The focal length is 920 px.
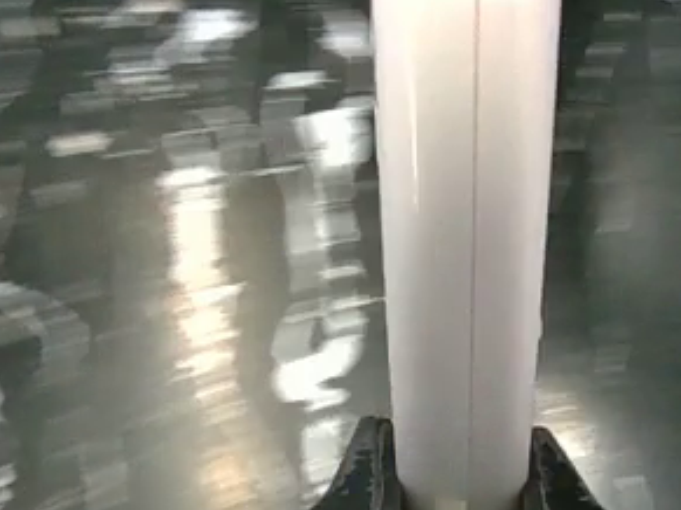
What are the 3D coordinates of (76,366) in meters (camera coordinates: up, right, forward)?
(-0.038, -0.086, 0.318)

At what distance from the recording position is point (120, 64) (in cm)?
29.9

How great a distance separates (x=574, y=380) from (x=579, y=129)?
3.12 inches

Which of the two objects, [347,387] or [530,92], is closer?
[530,92]

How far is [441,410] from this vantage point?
0.321ft

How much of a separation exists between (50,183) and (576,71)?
6.64 inches

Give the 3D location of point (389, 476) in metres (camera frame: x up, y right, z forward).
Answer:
(-0.028, 0.006, 0.117)

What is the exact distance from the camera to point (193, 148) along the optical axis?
29.9cm

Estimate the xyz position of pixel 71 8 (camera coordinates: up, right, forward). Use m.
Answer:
(0.074, -0.080, 0.299)

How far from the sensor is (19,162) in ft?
1.018

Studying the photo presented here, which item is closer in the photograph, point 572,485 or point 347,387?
point 572,485

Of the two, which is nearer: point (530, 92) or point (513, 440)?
point (530, 92)

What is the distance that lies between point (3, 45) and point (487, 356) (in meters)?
0.252

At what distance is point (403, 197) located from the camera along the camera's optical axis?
0.087 m

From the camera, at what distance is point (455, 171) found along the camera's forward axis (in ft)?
0.276

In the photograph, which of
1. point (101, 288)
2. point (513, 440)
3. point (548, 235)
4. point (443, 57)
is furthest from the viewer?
point (101, 288)

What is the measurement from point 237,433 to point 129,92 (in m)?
0.114

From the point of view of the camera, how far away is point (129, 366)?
0.315 meters

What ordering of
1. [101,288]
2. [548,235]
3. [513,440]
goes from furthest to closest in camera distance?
[101,288] → [548,235] → [513,440]

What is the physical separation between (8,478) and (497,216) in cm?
28.7

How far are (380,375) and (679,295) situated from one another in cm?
9.9

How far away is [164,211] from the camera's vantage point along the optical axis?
304 millimetres

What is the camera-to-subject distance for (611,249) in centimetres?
27.9
